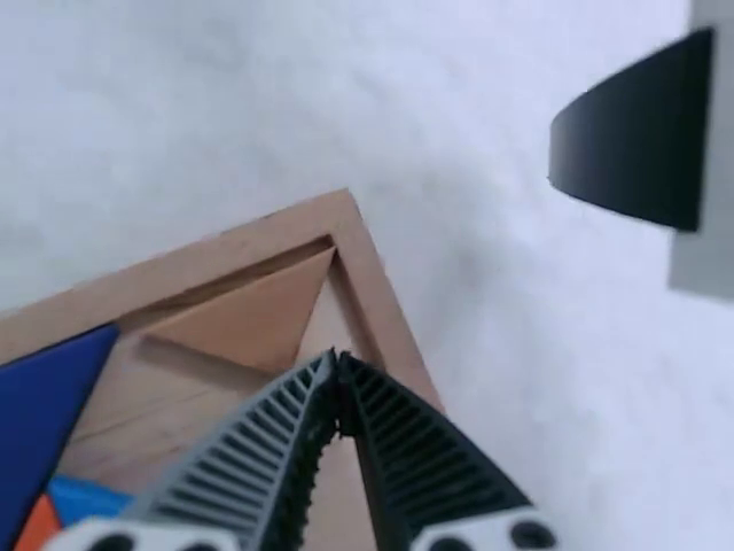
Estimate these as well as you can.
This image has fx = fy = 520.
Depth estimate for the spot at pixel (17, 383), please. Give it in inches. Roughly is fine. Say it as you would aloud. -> Four inches
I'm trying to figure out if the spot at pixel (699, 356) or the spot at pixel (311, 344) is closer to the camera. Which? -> The spot at pixel (311, 344)
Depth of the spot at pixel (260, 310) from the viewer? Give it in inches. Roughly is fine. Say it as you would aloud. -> Five inches
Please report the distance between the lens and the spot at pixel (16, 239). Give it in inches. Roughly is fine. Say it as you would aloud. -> Five inches
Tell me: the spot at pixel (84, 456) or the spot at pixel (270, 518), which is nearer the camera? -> The spot at pixel (270, 518)
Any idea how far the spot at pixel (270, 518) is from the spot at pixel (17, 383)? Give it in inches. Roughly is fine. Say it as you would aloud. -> Three inches
